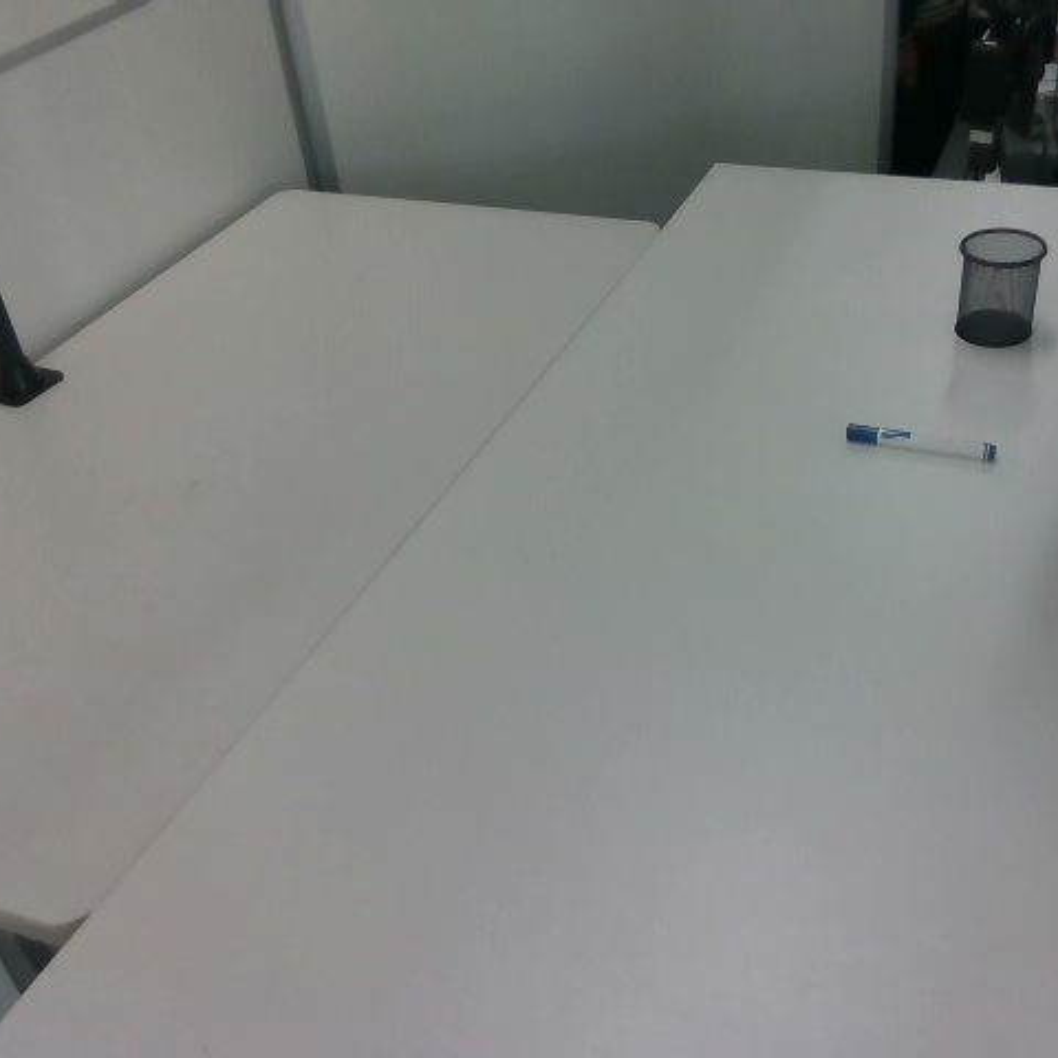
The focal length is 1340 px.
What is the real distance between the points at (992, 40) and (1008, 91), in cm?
4.1
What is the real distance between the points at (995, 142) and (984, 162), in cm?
1.6
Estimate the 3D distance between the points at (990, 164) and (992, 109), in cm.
5.7
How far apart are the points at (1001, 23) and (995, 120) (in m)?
0.068
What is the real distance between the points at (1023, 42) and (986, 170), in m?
0.094
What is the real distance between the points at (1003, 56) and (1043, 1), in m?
0.050
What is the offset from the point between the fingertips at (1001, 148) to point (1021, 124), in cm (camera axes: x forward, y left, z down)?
2.6, -2.3, -2.7
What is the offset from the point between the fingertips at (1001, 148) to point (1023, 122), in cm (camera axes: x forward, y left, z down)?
2.4, -2.4, -2.8
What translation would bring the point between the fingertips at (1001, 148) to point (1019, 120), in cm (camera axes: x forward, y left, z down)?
2.4, -2.1, -3.0
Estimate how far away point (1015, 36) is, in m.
0.972
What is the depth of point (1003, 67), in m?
0.957
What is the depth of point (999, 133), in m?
1.007
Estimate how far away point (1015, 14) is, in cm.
96.4
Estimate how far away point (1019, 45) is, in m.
0.981
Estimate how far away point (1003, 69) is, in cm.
95.9
